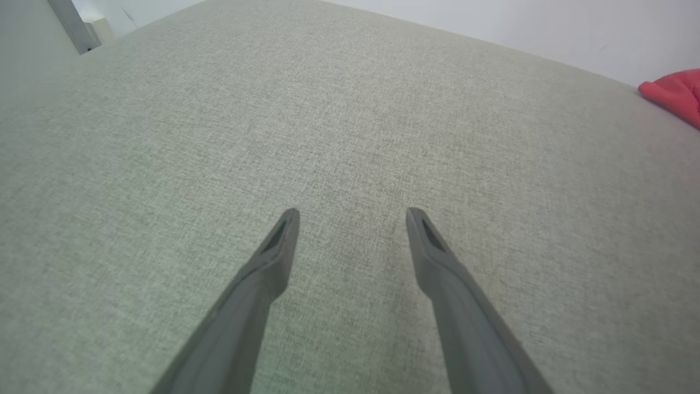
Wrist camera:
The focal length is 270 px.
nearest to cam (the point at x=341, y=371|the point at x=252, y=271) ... The point at x=252, y=271
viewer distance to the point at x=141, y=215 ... 12.5 centimetres
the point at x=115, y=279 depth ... 11.0 centimetres
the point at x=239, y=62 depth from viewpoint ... 20.2 centimetres
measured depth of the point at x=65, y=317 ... 10.1 centimetres
